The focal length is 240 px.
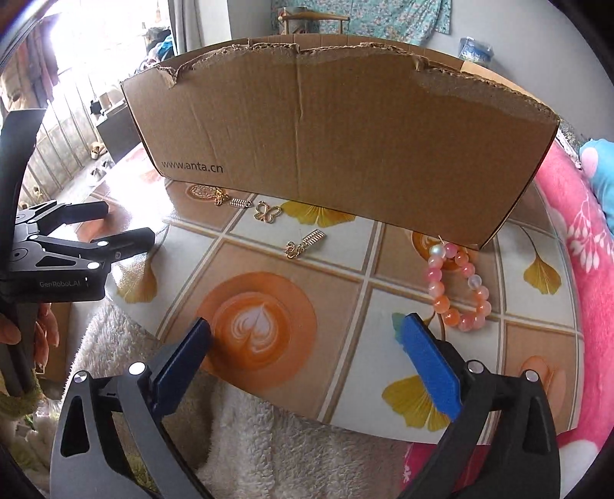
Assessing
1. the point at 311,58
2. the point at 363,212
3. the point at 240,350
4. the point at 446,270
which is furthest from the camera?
the point at 363,212

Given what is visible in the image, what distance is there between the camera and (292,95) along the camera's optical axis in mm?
100

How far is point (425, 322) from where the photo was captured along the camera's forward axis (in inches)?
4.42

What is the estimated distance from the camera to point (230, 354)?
0.11 meters

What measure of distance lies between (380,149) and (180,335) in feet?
0.48

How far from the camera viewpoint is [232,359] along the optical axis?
10.5 centimetres

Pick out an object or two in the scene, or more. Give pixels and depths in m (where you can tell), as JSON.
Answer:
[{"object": "tiled tabletop", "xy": [269, 269], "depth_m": 0.136}, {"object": "butterfly charm", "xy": [268, 212], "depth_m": 0.163}, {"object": "pink blanket", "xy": [583, 269]}, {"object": "brown cardboard box", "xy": [338, 138], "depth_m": 0.114}, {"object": "comb-like charm", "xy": [305, 244], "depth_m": 0.144}, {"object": "white fluffy cloth", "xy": [269, 441], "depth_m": 0.083}]

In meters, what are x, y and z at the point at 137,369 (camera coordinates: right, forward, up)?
(-0.060, 0.062, -0.042)

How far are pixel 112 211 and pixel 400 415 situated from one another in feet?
0.93

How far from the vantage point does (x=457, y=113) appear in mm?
76

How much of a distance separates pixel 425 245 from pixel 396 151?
0.220 feet

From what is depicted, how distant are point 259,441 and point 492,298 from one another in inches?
6.21

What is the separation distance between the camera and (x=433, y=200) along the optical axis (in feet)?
0.40

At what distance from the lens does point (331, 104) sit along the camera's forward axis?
0.10 meters

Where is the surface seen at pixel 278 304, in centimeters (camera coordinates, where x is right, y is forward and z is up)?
(-1.4, 12.3, -2.7)

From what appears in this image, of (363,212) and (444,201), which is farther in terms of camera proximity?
(363,212)

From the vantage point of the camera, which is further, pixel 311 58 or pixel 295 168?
pixel 295 168

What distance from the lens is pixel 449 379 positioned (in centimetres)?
6.0
